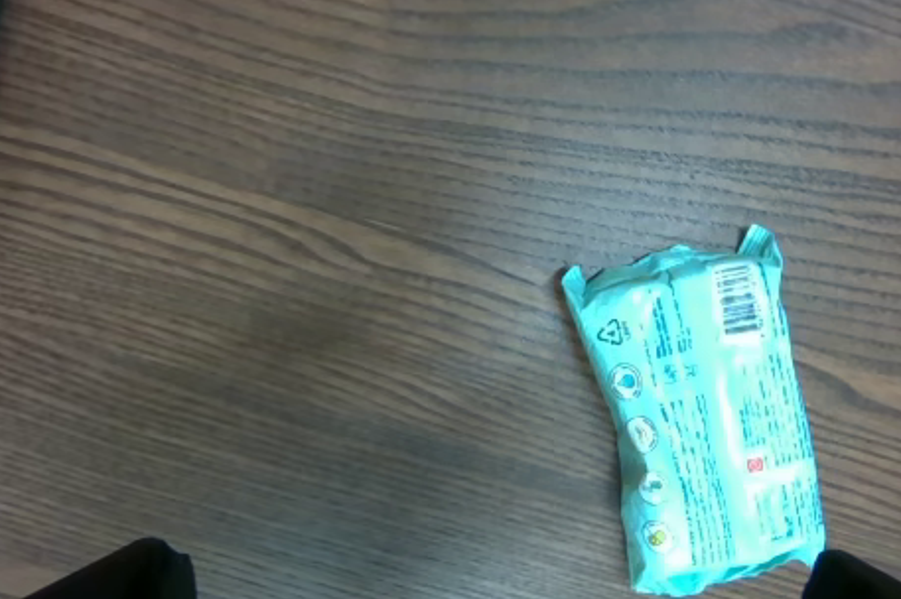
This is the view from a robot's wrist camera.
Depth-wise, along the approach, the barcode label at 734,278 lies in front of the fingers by 6 in.
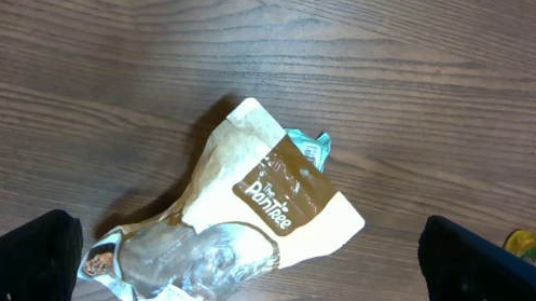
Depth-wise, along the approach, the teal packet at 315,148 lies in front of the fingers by 8 in.
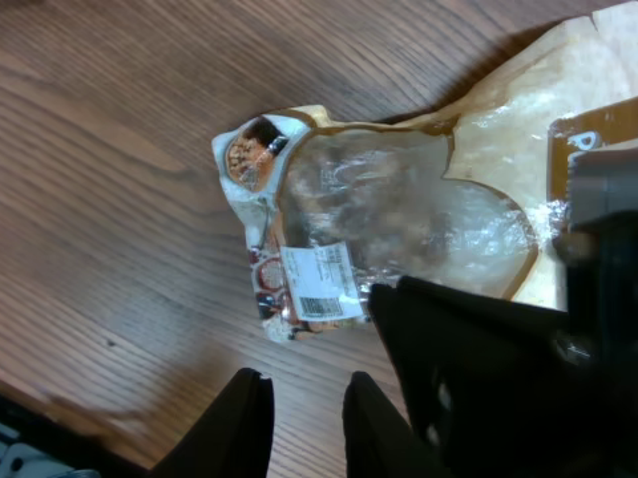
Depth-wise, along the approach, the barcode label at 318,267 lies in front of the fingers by 5 in.
